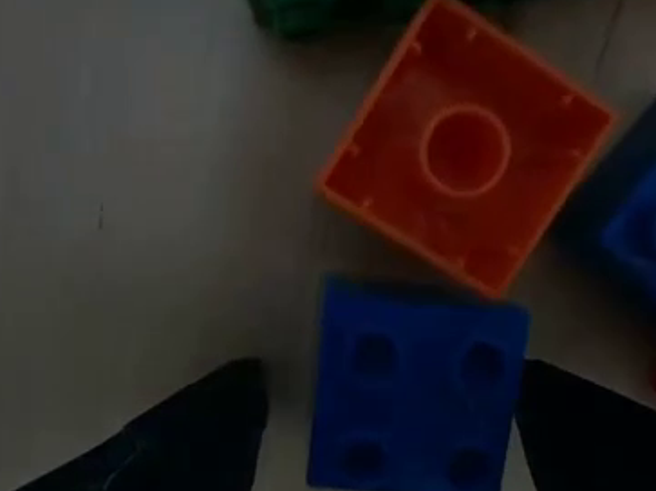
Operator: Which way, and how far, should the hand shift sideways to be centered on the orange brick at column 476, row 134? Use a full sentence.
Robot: The left-right offset of the orange brick at column 476, row 134 with respect to the end effector is 0.9 cm right.
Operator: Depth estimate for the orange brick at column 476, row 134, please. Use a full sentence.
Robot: The camera depth at the orange brick at column 476, row 134 is 8.4 cm.
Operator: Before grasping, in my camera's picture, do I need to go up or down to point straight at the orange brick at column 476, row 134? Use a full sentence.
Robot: Judging by the wrist camera, the tool tip reaches alignment with the orange brick at column 476, row 134 by moving up.
